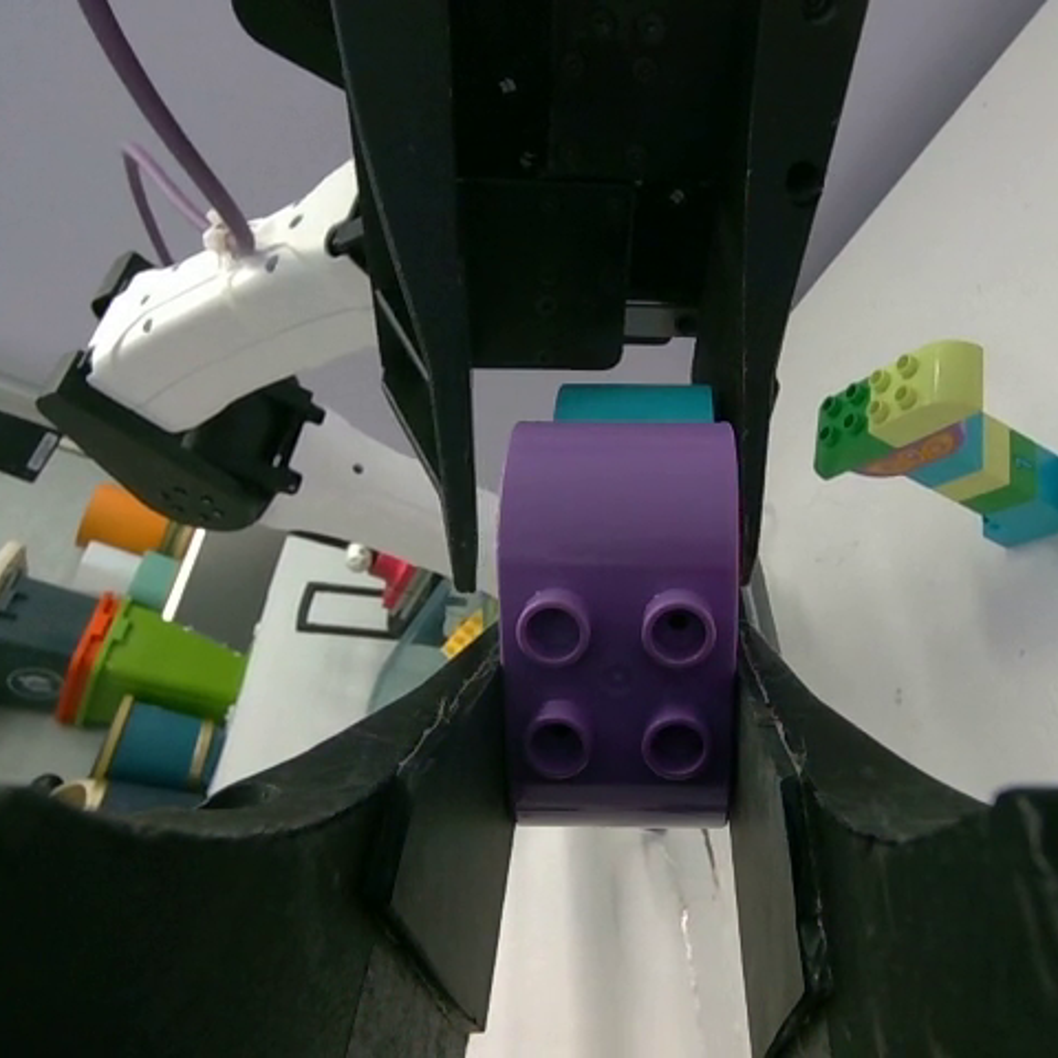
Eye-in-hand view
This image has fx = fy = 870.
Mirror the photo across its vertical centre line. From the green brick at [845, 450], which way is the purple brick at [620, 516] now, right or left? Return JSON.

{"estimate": "right"}

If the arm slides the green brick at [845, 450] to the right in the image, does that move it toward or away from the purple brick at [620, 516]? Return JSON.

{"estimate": "away from"}

